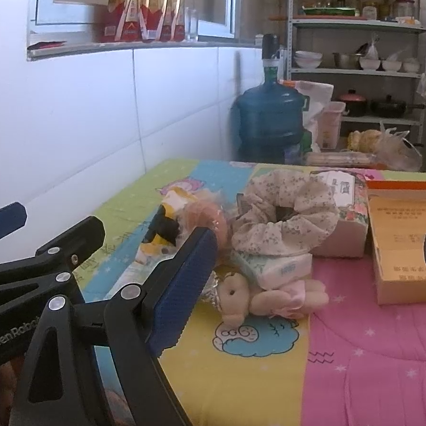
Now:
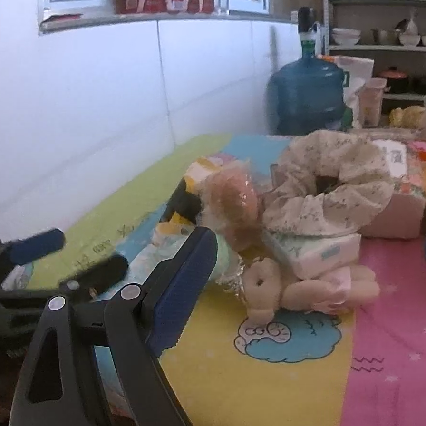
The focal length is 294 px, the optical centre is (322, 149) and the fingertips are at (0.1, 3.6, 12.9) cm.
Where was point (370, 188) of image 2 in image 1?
[319, 218]
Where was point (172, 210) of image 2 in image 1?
[153, 232]
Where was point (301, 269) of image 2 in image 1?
[264, 282]
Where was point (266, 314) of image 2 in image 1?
[238, 318]
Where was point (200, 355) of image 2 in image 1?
[185, 353]
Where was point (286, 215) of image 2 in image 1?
[251, 238]
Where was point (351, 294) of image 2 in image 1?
[305, 301]
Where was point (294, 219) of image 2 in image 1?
[258, 242]
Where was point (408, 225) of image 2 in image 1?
[353, 247]
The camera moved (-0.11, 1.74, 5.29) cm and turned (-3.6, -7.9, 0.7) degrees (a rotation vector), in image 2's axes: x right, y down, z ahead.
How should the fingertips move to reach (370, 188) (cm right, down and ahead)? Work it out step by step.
Same point in image 1: (319, 218)
Lens distortion: small
Corrected for the turn = (319, 218) rotated by (3.6, 7.9, -0.7) degrees = (360, 199)
Disparity in y = 199 - 188 = 11 px
Pixels from centre = 199 - 149 = 50 px
Depth = (focal length * move down - pixels from centre * move ahead) / disparity = (294 * 1.74 - 50 * 5.29) / 11 = (511.56 - 264.5) / 11 = 247.06 / 11 = 22.5 cm
Right of the camera = (x - centre x) * depth / focal length = (370 - 322) * 22.5 / 294 = 3.7 cm
Down from the camera = (y - centre y) * depth / focal length = (188 - 149) * 22.5 / 294 = 3.0 cm
From the fingertips = (right, down, depth) - fingertips = (3.7, 3.0, 22.5) - (0.1, 3.6, 12.9) = (3.6, -0.6, 9.6) cm
If I closed now, would that point be between the fingertips? no
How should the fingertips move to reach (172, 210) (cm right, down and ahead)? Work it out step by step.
Same point in image 1: (153, 232)
Lens distortion: too large to triangulate
Depth by eye ≈ 25.5 cm
Right of the camera ≈ -14.6 cm
Down from the camera ≈ 5.9 cm
From the fingertips = (right, down, depth) - fingertips = (-14.6, 5.9, 25.5) - (0.1, 3.6, 12.9) = (-14.7, 2.3, 12.6) cm
If I closed now, would that point be between the fingertips? no
